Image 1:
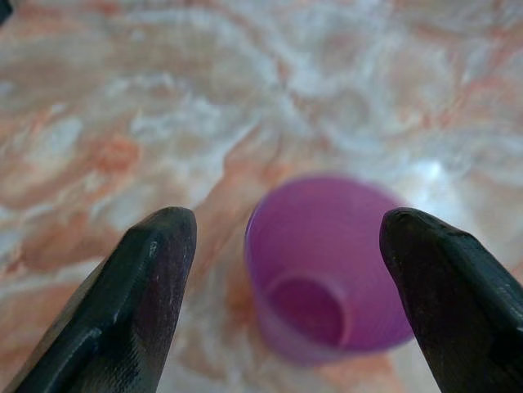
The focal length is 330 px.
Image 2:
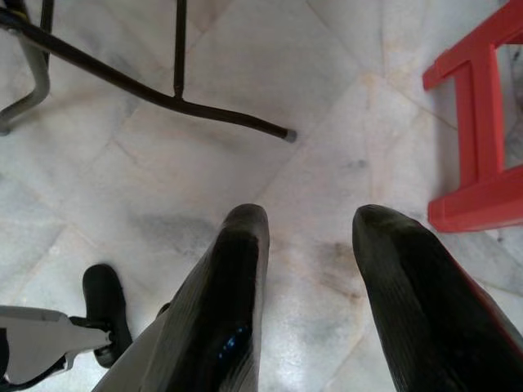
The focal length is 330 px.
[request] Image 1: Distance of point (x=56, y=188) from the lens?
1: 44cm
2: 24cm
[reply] 2: 24cm
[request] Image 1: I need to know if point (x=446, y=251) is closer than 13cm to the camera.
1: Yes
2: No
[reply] 1: Yes
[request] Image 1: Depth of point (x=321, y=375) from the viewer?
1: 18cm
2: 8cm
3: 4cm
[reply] 1: 18cm
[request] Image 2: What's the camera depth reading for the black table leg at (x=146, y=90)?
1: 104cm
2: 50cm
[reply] 2: 50cm
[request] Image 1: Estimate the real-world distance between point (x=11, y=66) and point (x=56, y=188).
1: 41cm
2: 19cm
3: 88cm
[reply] 2: 19cm
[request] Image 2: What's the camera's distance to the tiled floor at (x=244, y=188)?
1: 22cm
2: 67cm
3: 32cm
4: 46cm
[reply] 2: 67cm
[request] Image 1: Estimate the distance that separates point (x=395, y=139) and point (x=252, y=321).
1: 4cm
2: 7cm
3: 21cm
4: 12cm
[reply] 3: 21cm
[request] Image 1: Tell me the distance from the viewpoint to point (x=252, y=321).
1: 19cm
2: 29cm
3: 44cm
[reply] 1: 19cm
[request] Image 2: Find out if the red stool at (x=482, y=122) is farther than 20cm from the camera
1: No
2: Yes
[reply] 2: Yes
